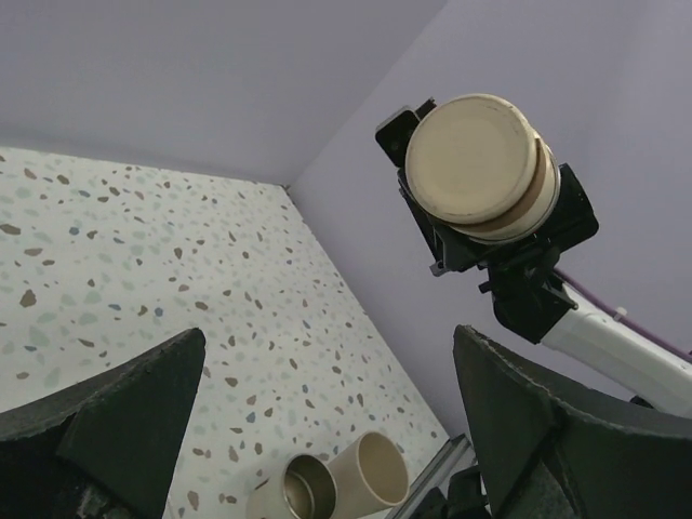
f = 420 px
The metallic cup at <297, 492> is how far from the camera?
Answer:
20.0 inches
Tell me the distance from the viewpoint to the cream-beige cup at <373, 470>.
Answer:
21.4 inches
If I'm looking through this camera, how far away is the spot at <20, 454>?
Answer:
2.5 inches
